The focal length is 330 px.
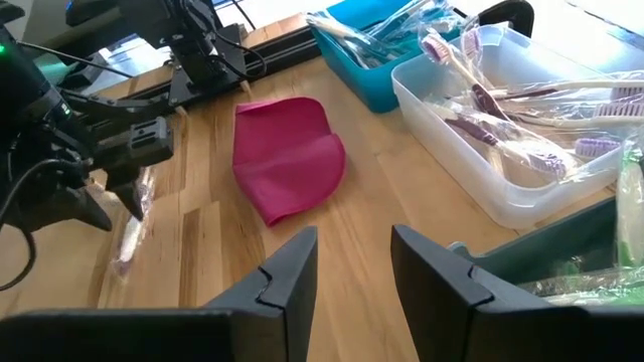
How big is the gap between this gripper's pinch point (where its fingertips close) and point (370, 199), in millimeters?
208

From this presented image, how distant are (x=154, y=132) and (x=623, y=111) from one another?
14.66 inches

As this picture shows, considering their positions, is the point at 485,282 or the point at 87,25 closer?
the point at 485,282

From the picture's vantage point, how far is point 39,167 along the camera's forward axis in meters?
0.237

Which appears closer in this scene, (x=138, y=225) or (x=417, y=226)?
(x=417, y=226)

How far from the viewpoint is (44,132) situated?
25.5 centimetres

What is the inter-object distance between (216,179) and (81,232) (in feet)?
0.579

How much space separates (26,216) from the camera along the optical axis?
243mm

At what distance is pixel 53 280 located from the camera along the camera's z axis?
0.351 m

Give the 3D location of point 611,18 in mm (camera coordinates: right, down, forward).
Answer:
(1424, -819, 1639)

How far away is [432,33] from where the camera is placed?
29.9 cm

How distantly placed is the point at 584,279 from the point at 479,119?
0.137 m

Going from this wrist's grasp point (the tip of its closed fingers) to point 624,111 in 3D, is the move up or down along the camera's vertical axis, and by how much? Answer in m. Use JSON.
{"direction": "up", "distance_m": 0.067}

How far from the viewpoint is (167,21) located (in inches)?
16.22

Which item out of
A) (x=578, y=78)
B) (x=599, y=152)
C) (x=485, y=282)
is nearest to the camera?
(x=485, y=282)

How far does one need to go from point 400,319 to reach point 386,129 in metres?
0.207

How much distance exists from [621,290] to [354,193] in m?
0.206

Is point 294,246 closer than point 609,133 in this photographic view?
Yes

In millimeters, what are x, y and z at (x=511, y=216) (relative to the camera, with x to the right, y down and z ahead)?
(136, 27, 242)

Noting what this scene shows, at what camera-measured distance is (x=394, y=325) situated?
0.239 m

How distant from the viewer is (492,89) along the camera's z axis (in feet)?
0.960

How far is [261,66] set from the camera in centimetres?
50.2

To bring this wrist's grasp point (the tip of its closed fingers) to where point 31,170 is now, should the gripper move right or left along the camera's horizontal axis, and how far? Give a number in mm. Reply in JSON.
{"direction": "left", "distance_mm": 224}

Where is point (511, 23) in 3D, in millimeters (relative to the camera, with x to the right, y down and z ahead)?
(232, -200, 412)

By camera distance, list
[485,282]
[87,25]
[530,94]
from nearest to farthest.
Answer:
[485,282], [530,94], [87,25]

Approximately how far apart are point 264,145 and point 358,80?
0.130 m

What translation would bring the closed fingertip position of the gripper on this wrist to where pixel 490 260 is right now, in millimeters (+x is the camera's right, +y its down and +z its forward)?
(91, 32, 96)
